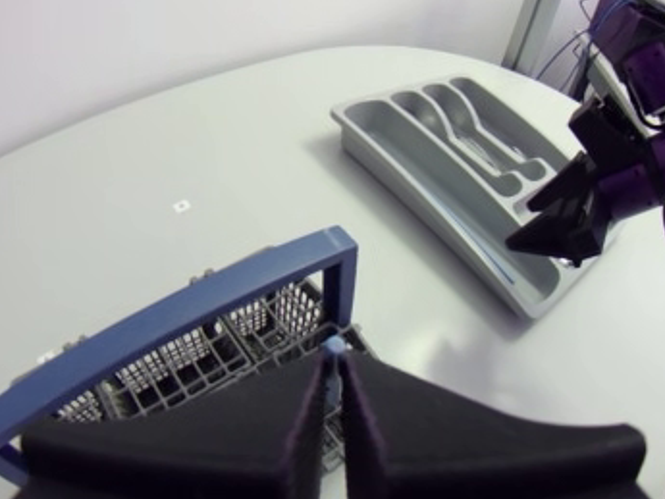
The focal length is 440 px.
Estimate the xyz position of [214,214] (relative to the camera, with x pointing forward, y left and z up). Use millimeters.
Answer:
(486, 134, 40)

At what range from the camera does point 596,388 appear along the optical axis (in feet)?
1.293

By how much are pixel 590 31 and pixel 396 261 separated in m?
1.189

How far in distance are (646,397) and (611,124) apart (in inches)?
12.85

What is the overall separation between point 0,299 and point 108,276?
0.137 m

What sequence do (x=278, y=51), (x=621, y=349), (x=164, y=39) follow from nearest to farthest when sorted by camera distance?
(x=621, y=349) < (x=164, y=39) < (x=278, y=51)

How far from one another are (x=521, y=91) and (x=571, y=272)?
48.8cm

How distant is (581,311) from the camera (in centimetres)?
45.7

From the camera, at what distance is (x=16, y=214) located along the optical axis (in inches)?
17.76

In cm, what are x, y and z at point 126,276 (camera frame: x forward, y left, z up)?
(42.0, 21.5, -2.9)

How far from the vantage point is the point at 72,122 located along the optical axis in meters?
0.583

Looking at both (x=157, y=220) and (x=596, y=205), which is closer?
(x=596, y=205)

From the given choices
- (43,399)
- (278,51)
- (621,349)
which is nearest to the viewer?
(43,399)

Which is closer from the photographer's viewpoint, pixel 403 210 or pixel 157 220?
pixel 157 220

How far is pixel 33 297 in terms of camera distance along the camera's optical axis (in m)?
0.386

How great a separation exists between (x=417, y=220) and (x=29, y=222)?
0.480m

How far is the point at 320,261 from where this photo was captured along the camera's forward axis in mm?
196

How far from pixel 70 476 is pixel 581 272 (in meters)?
0.522

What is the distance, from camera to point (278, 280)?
18.4 cm

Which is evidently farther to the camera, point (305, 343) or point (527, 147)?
point (527, 147)

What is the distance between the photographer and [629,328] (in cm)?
44.8

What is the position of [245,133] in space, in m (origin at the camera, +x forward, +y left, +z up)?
(0.583, 0.120, 0.160)

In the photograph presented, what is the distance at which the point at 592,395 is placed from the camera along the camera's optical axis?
388mm
